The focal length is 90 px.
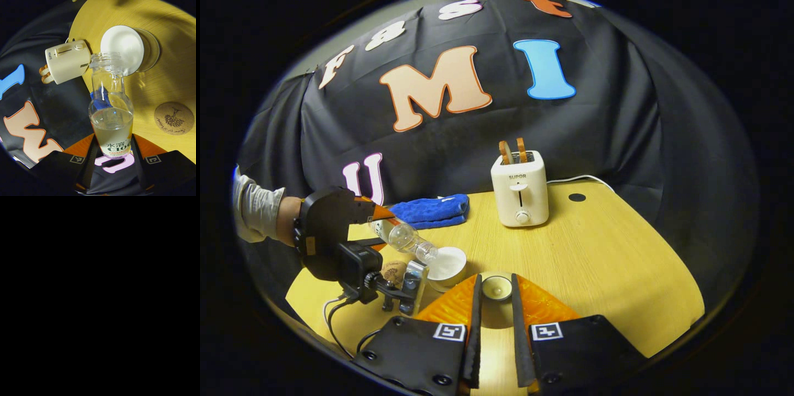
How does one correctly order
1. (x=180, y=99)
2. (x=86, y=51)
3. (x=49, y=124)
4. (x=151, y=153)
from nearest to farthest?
(x=151, y=153)
(x=180, y=99)
(x=86, y=51)
(x=49, y=124)

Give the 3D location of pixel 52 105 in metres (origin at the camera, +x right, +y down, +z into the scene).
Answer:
(-0.247, 0.043, 0.428)

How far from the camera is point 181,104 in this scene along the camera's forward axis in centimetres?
9.8

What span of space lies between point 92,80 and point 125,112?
0.178 feet

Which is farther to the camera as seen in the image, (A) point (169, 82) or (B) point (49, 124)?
(B) point (49, 124)

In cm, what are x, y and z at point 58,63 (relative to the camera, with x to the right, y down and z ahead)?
(-12.8, -11.9, 23.1)

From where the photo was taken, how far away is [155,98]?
0.150m

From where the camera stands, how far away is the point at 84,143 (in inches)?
4.37

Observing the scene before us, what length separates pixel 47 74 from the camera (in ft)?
0.952

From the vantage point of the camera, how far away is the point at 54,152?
0.244ft

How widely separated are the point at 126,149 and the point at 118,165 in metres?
0.515

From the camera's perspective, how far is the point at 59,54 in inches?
8.89

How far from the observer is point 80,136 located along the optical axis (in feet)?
1.419

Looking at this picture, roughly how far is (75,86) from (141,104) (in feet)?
1.305

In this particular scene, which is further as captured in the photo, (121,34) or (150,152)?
(121,34)

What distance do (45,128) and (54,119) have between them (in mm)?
77

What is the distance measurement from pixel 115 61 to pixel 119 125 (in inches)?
3.11

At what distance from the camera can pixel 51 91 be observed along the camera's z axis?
17.65 inches

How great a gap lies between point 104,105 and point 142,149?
79 mm

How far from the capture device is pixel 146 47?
0.104 metres

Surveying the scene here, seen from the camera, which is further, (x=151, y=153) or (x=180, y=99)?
(x=180, y=99)

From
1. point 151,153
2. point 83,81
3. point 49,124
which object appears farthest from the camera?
point 83,81

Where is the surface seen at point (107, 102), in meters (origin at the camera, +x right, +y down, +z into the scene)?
(0.010, 0.006, 0.093)
